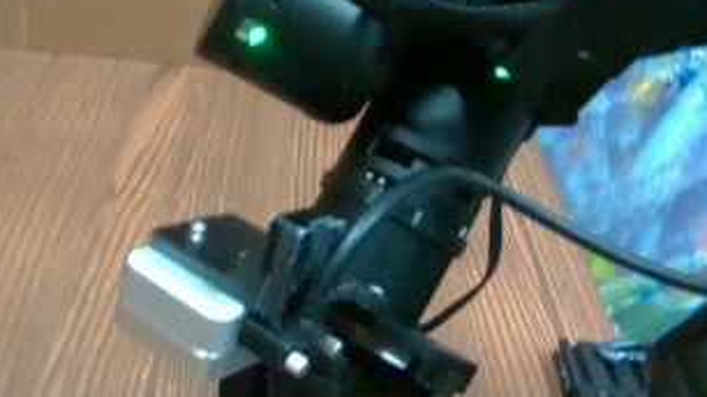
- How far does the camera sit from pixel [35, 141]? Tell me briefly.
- Close to 0.706 m.
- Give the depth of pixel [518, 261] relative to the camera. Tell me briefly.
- It's about 0.676 m away.
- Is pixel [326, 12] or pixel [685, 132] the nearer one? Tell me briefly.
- That's pixel [326, 12].
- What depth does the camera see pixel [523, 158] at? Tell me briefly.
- Depth: 0.827 m.
